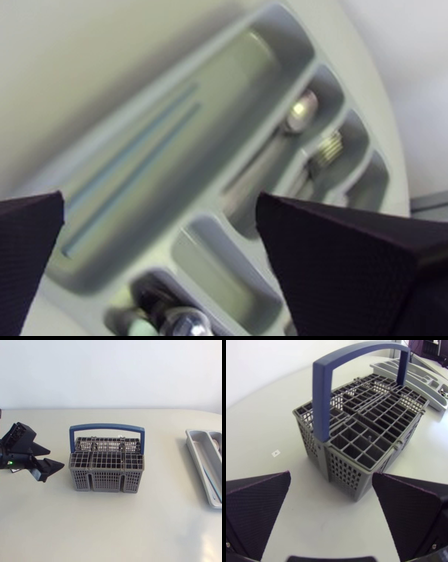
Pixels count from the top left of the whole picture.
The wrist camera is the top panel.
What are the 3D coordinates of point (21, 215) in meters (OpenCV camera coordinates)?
(-0.048, 0.013, 0.070)

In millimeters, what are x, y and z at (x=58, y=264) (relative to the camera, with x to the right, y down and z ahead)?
(-111, 71, 207)

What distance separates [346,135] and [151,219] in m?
0.269

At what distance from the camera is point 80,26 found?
0.249 metres

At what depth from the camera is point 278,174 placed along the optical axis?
0.333m

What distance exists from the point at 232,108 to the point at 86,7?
0.172 metres

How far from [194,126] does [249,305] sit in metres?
0.171

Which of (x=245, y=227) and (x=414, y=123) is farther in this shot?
(x=414, y=123)

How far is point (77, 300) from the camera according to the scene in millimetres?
183

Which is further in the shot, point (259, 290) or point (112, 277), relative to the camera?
point (259, 290)

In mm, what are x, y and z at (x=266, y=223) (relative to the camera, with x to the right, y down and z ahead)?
(14, 18, 104)

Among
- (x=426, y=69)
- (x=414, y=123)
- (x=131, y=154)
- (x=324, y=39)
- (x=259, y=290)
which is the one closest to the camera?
(x=131, y=154)

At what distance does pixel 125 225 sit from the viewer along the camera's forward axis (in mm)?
244

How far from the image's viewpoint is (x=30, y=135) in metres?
0.211

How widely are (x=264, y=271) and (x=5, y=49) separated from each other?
0.885 ft

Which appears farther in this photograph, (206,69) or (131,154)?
(206,69)

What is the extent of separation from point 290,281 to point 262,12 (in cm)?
29.0

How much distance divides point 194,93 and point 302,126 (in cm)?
13.5

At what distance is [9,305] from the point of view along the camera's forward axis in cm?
6.6

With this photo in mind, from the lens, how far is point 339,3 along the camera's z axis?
57.3 cm

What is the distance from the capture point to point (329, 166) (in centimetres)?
39.7

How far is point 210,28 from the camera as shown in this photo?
341 mm

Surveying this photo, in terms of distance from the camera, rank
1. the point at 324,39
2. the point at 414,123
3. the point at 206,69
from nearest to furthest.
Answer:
the point at 206,69 < the point at 324,39 < the point at 414,123
